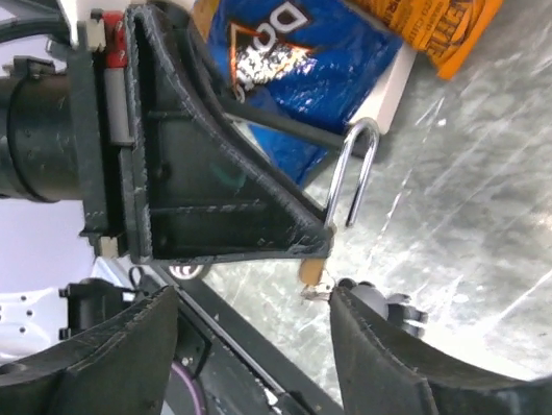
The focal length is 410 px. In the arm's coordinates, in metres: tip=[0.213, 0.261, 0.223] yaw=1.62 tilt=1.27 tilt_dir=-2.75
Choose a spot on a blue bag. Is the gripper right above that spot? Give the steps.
Blue bag: pixel (300, 57)
Where the gripper would land: (481, 319)
Offset right in the picture ≈ -0.100 m
Offset up in the picture ≈ 0.232 m
Picture right, in the arm's axes = (cos(yaw), sin(yaw)) = (cos(1.62), sin(1.62)) = (-0.049, 0.999)
Picture up, in the arm's axes = (-sin(yaw), cos(yaw)) = (-0.999, -0.049)
Move = offset right × picture right + offset up × picture up = -0.100 × (-0.049, 0.999) + 0.232 × (-0.999, -0.049) = (-0.227, -0.111) m
New position = tip + move = (0.213, 0.261) + (-0.227, -0.111) = (-0.014, 0.150) m
Distance to move = √((-0.227)² + (-0.111)²) = 0.253 m
Lined up (within 0.02 m)? 0.253 ≥ 0.02, so no
